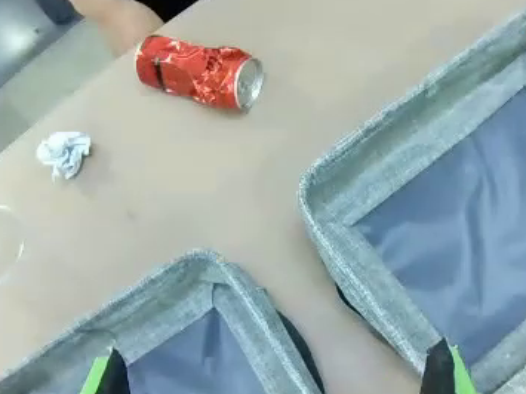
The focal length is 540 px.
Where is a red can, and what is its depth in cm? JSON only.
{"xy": [221, 77], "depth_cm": 48.8}
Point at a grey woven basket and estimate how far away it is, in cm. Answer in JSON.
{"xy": [525, 181], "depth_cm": 42.6}
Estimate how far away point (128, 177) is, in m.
0.538
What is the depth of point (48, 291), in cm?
52.9
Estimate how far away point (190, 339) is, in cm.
46.8
